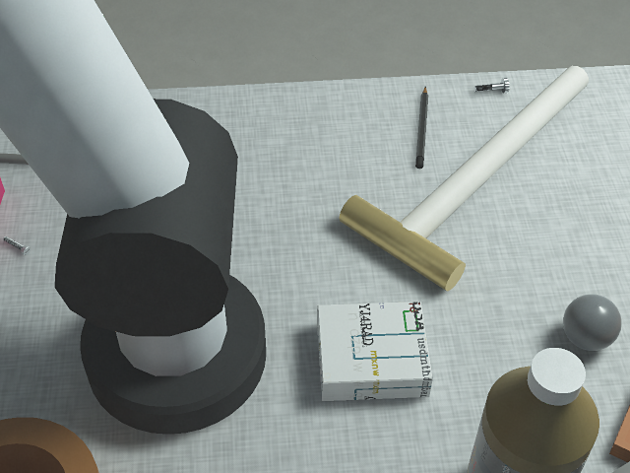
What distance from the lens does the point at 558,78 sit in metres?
0.903

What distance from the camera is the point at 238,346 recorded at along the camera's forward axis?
0.691 meters

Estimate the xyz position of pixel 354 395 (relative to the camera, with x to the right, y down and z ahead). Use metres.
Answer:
(0.029, 0.116, 0.697)

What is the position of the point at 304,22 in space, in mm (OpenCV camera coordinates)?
(-27, -561, 2507)

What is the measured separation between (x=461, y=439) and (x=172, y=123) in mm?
302

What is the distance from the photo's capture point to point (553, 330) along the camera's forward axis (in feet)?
2.441

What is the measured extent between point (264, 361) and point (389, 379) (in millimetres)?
95

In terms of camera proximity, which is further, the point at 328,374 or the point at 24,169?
the point at 24,169

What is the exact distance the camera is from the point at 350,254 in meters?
0.792

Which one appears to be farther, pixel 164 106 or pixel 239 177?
pixel 239 177

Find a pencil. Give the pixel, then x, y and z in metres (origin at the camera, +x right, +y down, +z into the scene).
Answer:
(421,129), at (0.098, -0.098, 0.880)

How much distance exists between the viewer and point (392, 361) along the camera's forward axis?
69.4 cm

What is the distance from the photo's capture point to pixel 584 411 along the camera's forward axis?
551 mm

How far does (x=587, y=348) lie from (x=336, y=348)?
0.188 metres

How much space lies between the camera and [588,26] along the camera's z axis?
250.5 centimetres

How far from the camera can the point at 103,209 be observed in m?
0.540

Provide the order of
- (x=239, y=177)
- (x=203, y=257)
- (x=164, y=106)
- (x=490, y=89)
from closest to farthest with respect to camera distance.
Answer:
1. (x=203, y=257)
2. (x=164, y=106)
3. (x=239, y=177)
4. (x=490, y=89)

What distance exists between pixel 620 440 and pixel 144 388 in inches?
13.14

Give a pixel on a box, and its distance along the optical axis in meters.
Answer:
(373, 351), 0.700 meters
